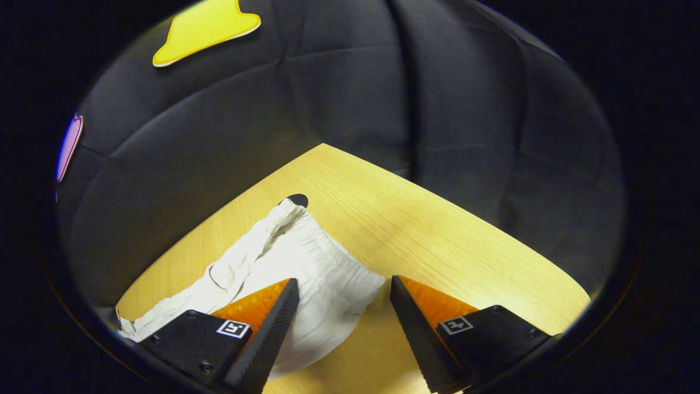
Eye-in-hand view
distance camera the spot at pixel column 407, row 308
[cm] 9.6 centimetres.
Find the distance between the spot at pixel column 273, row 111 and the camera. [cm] 26.5 centimetres.
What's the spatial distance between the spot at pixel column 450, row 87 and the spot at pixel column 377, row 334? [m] 0.424 metres.
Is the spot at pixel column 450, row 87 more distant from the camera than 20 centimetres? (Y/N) Y.
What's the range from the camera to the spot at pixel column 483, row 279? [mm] 118 millimetres.
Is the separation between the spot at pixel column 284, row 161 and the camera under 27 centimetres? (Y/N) N.
